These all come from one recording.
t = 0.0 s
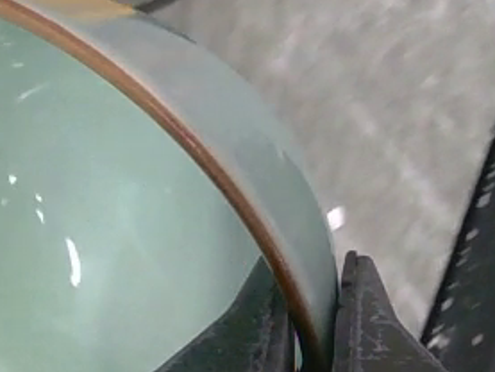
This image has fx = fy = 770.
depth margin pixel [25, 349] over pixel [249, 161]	6.7 cm.
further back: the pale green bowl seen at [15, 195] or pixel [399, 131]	Pixel [399, 131].
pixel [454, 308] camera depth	41.6 cm.
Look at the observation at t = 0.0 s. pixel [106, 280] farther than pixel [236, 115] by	5.9 cm.
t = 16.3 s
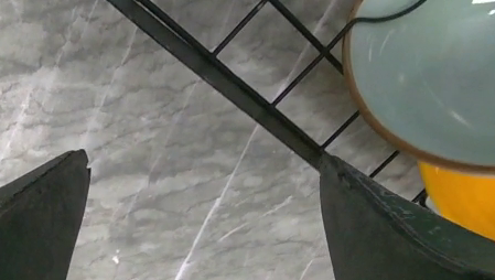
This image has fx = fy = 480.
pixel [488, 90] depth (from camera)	18.1 cm.
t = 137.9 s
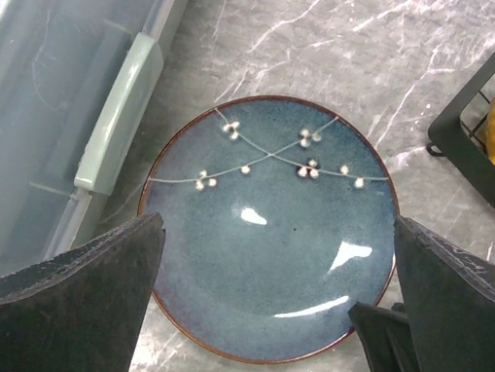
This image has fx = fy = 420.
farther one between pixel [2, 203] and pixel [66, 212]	Pixel [66, 212].
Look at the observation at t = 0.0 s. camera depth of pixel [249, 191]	10.6 cm.
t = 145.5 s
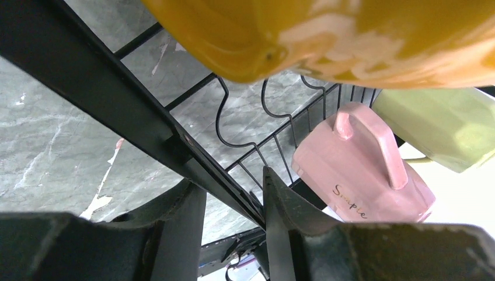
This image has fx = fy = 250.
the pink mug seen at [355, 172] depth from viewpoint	20.9 cm.
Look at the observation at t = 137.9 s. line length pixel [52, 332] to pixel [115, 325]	2.9 cm.
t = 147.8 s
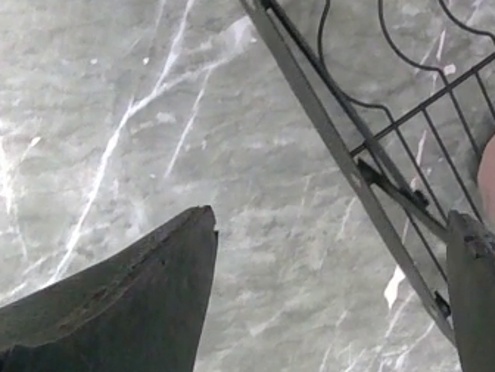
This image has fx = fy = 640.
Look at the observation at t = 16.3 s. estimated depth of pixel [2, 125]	19.4 cm.
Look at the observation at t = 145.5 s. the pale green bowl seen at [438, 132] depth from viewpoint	23.9 cm.
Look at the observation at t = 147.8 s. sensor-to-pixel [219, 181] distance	33.9 cm.
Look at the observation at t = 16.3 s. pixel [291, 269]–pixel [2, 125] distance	17.9 cm.
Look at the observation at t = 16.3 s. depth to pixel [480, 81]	18.5 cm.
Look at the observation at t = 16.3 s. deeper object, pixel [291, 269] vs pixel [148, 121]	Pixel [291, 269].
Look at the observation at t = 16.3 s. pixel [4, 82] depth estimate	18.6 cm.
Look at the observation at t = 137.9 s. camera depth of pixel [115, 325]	11.6 cm.
